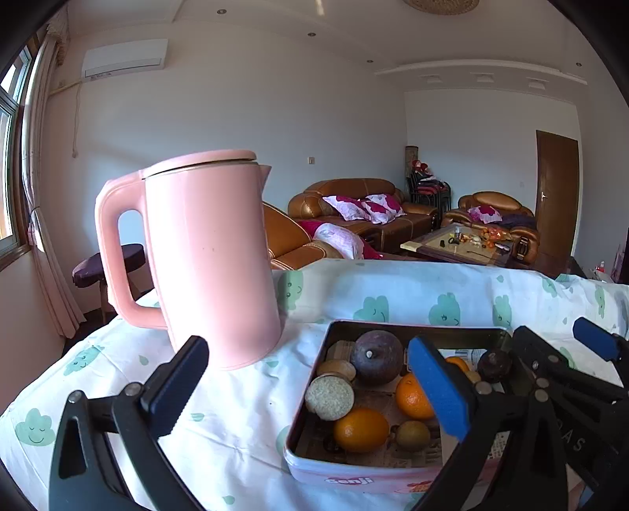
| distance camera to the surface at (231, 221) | 7.8 inches. |
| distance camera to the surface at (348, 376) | 7.1 inches. |
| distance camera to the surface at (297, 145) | 98.5 inches. |
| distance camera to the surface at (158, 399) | 2.3 inches. |
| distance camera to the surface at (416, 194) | 145.7 inches. |
